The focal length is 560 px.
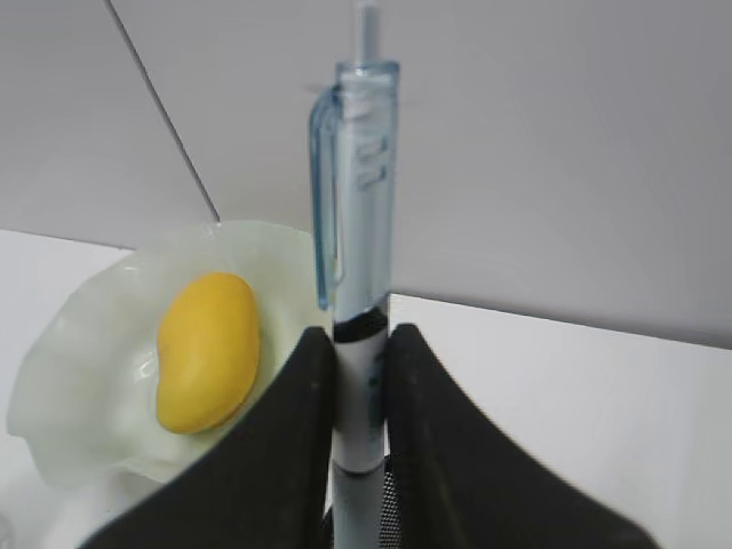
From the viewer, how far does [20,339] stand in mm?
490

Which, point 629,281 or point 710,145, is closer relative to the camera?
point 710,145

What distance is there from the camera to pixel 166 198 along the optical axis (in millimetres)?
472

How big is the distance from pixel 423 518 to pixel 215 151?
0.37 metres

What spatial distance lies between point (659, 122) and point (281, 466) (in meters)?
0.26

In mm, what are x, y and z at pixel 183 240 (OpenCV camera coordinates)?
(-149, -10, 456)

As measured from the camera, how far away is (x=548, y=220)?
1.107 ft

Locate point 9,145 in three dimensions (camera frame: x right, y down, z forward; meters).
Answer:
(-0.317, -0.095, 0.500)

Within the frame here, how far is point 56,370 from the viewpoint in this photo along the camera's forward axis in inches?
15.15

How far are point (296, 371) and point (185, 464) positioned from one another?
28.3 centimetres

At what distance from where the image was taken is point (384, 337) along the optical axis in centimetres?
10.9

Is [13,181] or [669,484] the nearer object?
[669,484]

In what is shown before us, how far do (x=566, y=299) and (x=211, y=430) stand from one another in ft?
0.81

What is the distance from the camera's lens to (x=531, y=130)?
0.29 metres

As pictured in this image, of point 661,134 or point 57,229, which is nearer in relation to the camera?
point 661,134

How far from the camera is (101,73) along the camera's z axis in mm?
388

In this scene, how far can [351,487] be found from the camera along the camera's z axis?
12.0 centimetres

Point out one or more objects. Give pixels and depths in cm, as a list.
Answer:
- pale blue pen (357,195): 9.6 cm
